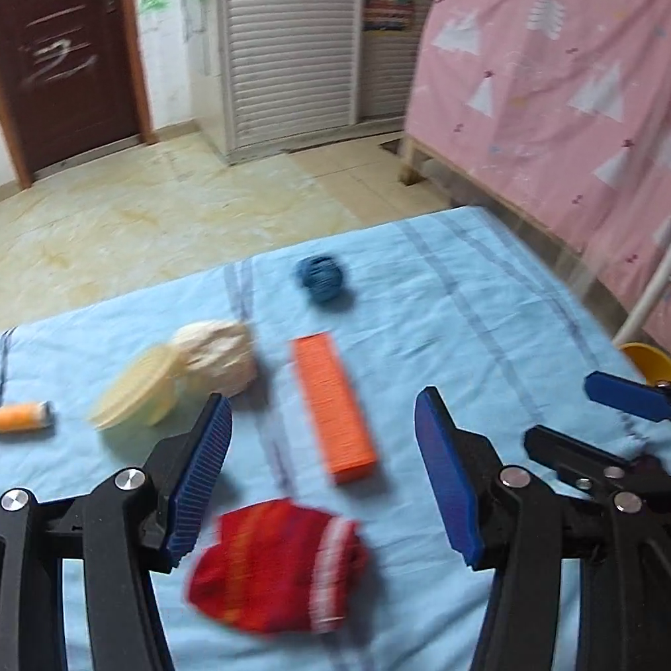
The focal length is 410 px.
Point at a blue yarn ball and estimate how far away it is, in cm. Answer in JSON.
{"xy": [319, 274], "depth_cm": 28.9}
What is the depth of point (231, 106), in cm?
174.7
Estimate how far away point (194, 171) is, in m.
1.93
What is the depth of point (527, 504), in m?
0.07
